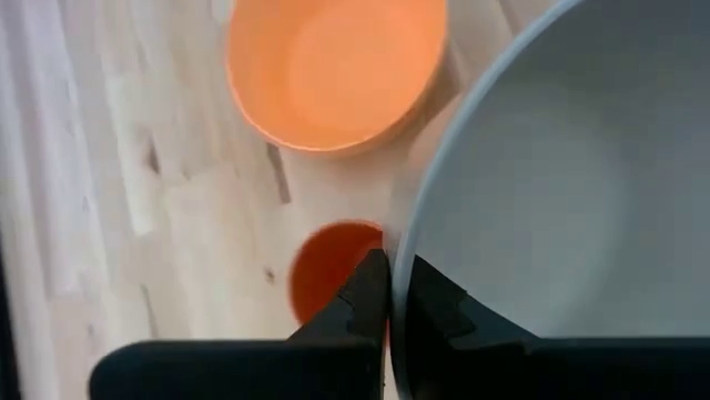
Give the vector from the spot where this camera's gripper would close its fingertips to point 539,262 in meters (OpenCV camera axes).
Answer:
(0.060, 0.004, 0.029)

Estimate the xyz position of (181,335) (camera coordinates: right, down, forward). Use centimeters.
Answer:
(-17.2, 12.7, 34.7)

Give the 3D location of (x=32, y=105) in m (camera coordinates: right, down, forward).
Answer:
(-0.379, -0.115, 0.415)

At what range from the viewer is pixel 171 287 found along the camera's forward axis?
353 millimetres

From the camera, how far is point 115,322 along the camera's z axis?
0.366 m

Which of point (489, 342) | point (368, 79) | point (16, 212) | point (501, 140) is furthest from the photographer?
point (16, 212)

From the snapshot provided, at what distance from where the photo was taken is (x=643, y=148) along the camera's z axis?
13.1 centimetres

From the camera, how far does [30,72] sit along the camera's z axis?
419 millimetres

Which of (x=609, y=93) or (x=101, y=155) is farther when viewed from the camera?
(x=101, y=155)

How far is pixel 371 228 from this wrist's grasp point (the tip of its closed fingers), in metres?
0.101

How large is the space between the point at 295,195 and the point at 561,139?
0.240 m

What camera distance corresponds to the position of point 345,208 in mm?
317

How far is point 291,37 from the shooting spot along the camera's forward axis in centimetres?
32.5

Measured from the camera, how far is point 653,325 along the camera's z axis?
134 millimetres

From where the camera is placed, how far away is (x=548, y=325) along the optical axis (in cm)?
13.8

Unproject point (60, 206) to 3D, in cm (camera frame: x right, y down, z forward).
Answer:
(-33.0, 0.2, 39.4)

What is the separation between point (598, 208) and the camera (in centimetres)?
13.8

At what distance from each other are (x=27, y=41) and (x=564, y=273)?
59.4 cm

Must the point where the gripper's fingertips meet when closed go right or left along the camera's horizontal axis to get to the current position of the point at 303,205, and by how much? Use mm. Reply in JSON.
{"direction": "left", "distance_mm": 60}

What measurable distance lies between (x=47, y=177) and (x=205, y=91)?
0.219 meters

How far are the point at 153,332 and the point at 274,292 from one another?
5.46 inches

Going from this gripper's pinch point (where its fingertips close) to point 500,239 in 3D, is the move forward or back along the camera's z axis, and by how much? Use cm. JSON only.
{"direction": "forward", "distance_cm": 2.2}

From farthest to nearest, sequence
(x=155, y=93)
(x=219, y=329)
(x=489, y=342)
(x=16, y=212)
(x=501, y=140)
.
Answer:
(x=16, y=212)
(x=155, y=93)
(x=219, y=329)
(x=501, y=140)
(x=489, y=342)

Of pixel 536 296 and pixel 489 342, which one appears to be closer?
pixel 489 342

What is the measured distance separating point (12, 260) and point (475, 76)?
20.90 inches

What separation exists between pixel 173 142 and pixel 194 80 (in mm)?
67

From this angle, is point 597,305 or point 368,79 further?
point 368,79
